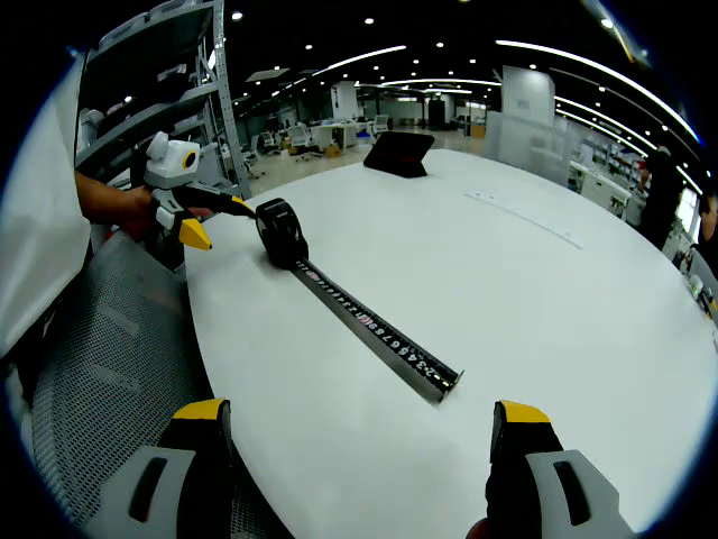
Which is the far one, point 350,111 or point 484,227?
point 350,111

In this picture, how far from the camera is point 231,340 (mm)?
222

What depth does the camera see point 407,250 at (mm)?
310

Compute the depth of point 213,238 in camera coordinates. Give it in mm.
425

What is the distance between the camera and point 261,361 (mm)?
204

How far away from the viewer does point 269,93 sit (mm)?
4194

